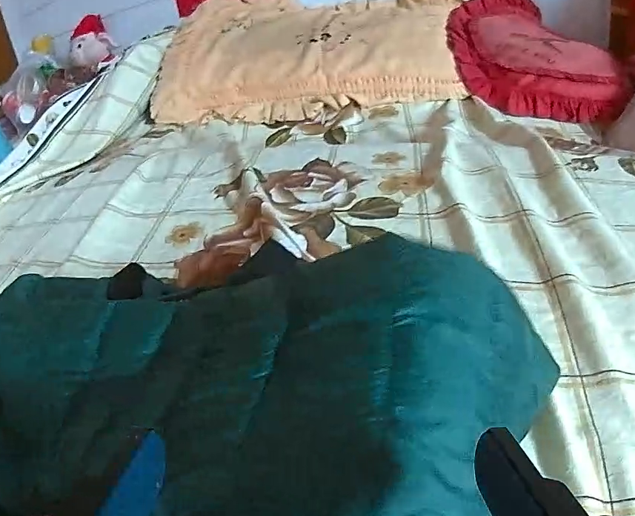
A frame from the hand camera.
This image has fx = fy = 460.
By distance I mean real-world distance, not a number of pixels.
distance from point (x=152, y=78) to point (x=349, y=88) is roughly 47.6 cm
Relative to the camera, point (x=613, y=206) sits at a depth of 42.6 cm.
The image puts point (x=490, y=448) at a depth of 9.9 cm.
